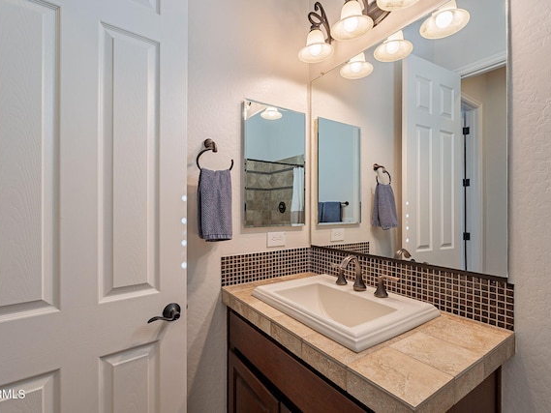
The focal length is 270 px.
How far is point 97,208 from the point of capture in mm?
886

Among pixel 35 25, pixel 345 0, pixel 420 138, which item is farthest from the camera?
pixel 345 0

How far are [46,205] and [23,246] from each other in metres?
0.13

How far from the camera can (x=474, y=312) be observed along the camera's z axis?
0.99m

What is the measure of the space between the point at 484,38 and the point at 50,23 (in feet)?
4.74

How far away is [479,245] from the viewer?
100 centimetres

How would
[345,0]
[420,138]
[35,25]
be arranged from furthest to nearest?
[345,0], [420,138], [35,25]

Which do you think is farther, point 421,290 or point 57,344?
point 421,290

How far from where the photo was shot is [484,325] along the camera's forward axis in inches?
37.4

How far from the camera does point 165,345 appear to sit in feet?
3.36

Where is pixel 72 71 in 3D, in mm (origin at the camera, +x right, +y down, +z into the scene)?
(-648, -432, 832)

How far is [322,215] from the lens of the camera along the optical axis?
5.40 ft

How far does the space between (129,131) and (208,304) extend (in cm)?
88

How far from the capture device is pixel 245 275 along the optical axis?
145 cm

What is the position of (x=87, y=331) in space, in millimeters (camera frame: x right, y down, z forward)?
(-619, 410, 862)

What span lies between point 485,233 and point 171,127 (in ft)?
4.03

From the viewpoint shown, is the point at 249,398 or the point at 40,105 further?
the point at 249,398

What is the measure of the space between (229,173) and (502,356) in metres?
1.18

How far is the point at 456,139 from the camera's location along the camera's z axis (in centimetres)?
109

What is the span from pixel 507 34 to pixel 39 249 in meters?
1.64

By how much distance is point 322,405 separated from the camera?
802 mm

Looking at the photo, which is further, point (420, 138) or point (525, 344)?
point (420, 138)

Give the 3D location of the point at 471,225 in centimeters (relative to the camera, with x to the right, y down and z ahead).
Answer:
(73, 7, 105)
